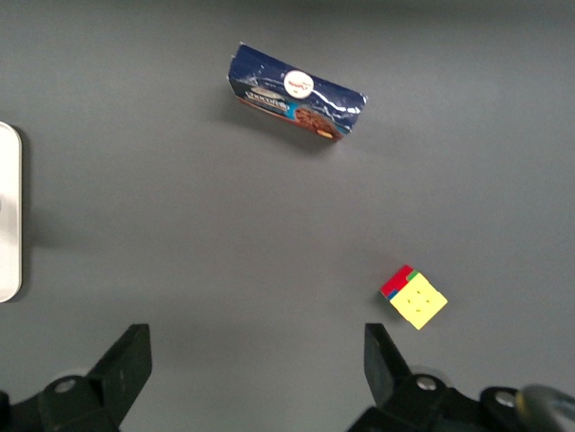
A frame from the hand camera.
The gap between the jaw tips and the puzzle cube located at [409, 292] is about 393 mm.
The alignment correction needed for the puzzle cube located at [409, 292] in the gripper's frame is 188 mm to the right and 107 mm down.
